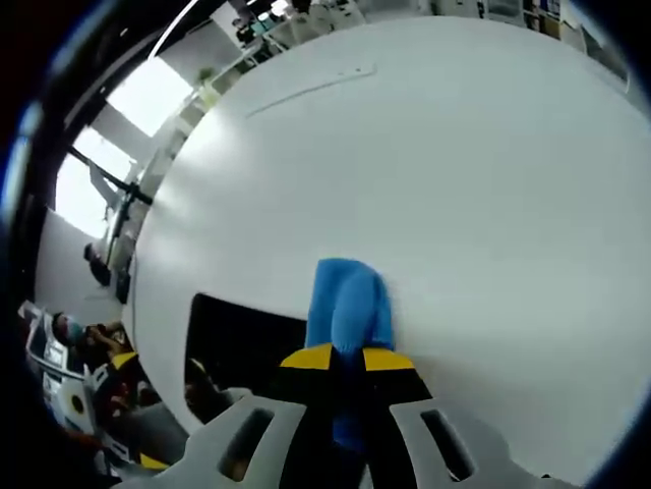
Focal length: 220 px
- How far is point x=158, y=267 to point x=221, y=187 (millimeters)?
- about 221 mm
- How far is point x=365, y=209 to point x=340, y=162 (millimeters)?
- about 65 mm
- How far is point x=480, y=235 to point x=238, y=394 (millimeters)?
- about 243 mm
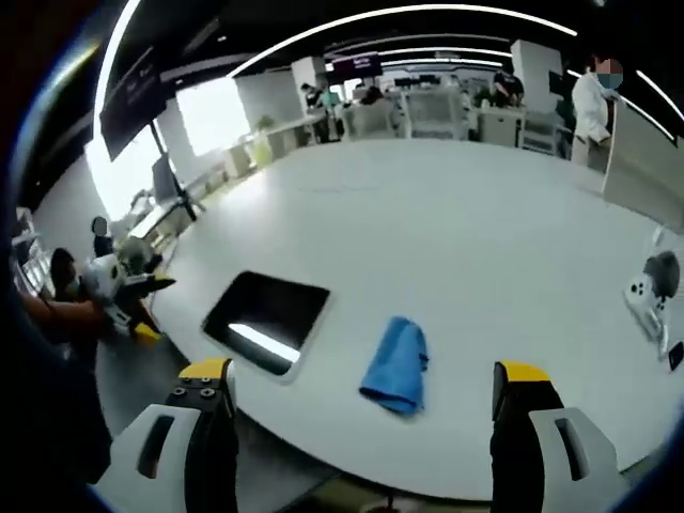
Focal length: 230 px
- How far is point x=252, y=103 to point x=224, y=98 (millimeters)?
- about 810 mm
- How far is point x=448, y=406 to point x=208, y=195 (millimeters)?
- about 5136 mm
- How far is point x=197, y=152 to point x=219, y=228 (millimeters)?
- about 4713 mm
